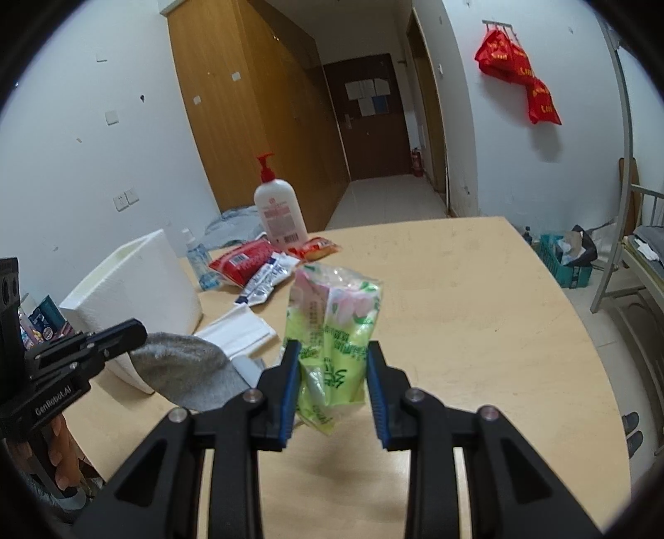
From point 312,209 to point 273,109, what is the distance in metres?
0.964

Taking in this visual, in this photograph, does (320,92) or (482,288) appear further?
(320,92)

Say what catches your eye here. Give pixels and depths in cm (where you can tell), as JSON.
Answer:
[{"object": "sock", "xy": [182, 368]}, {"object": "wooden table", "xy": [477, 311], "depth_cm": 26.7}]

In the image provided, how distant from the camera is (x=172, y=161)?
1.330 m

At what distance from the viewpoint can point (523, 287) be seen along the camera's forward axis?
271mm

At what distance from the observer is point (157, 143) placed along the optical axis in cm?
117.5

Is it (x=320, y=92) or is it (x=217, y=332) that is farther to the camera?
(x=320, y=92)

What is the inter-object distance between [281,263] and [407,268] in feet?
0.664

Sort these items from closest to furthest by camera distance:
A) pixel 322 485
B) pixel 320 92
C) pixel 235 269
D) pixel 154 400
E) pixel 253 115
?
1. pixel 322 485
2. pixel 154 400
3. pixel 235 269
4. pixel 253 115
5. pixel 320 92

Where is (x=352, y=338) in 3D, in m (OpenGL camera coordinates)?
(0.009, -0.025, -0.109)

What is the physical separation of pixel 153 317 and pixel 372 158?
13.339ft

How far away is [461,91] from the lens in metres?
1.048

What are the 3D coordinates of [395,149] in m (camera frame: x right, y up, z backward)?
(0.987, 2.089, -3.532)

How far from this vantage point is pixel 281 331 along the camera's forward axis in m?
0.322

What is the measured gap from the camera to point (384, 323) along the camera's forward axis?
29.2 centimetres

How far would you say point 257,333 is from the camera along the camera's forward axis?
315 mm

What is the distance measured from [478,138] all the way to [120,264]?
1605mm

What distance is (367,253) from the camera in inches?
16.99
